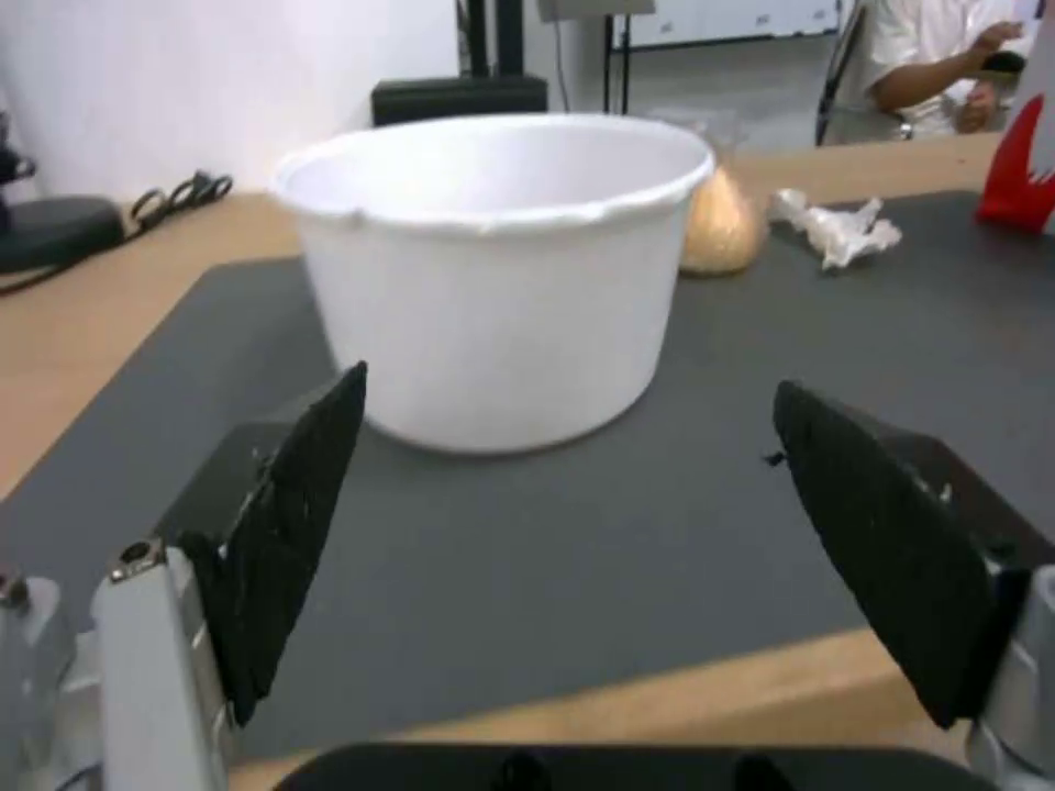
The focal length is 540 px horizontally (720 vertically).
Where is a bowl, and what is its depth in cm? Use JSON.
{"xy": [496, 274], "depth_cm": 20.9}
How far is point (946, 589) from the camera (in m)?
0.078
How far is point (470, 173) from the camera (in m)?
0.386
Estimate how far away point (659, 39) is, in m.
2.675
